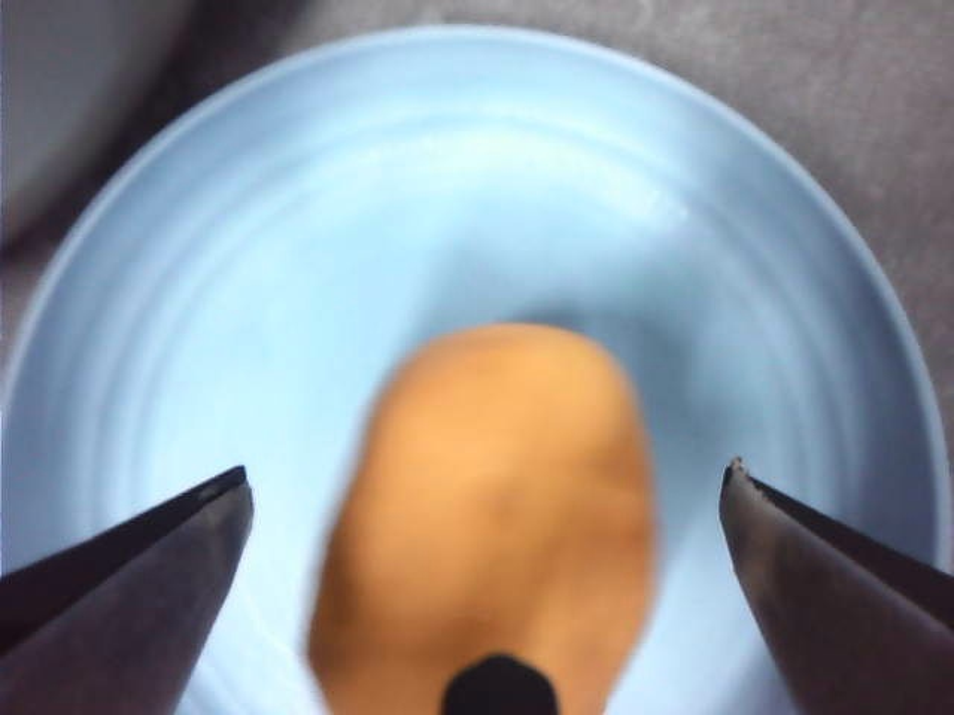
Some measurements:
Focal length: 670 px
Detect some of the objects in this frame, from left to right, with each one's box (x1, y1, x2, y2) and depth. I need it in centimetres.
- light blue plate: [3, 28, 951, 715], 16.8 cm
- orange potato: [310, 325, 656, 715], 10.7 cm

